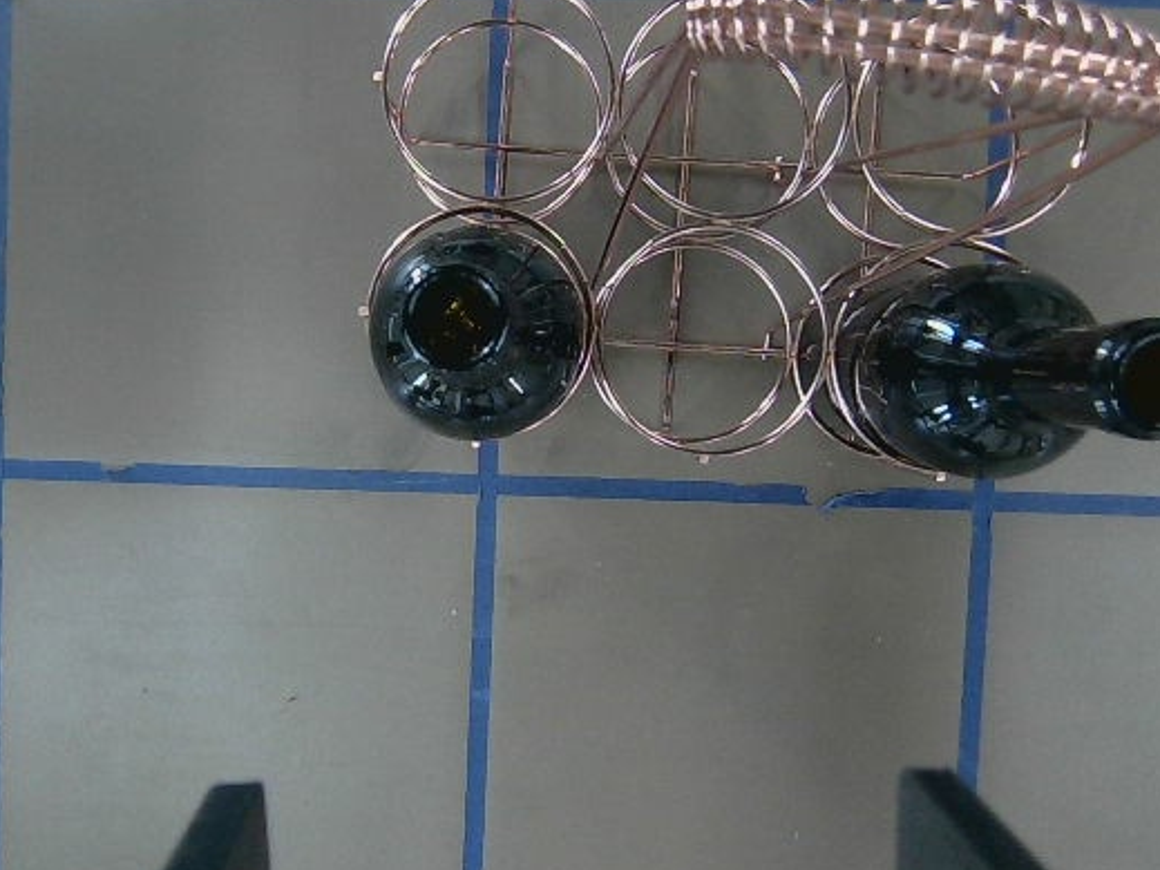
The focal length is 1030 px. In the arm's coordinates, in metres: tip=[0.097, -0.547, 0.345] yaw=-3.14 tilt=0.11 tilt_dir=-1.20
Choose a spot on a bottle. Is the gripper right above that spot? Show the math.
Bottle: at (977, 370)
Spot straight below the gripper: (556, 543)
Offset right in the picture ~ 0.128 m
Offset up in the picture ~ 0.072 m
Picture right, in the arm's axes = (cos(yaw), sin(yaw)) = (cos(-3.14), sin(-3.14)) = (-1.000, -0.002)
Picture up, in the arm's axes = (-sin(yaw), cos(yaw)) = (0.002, -1.000)
Move = offset right * picture right + offset up * picture up = 0.128 * (-1.000, -0.002) + 0.072 * (0.002, -1.000) = (-0.128, -0.072) m
New position = tip + move = (0.097, -0.547) + (-0.128, -0.072) = (-0.031, -0.619) m
Distance to move = sqrt((-0.128)**2 + (-0.072)**2) = 0.147 m
Lined up (within 0.02 m)? 0.147 >= 0.02, so no
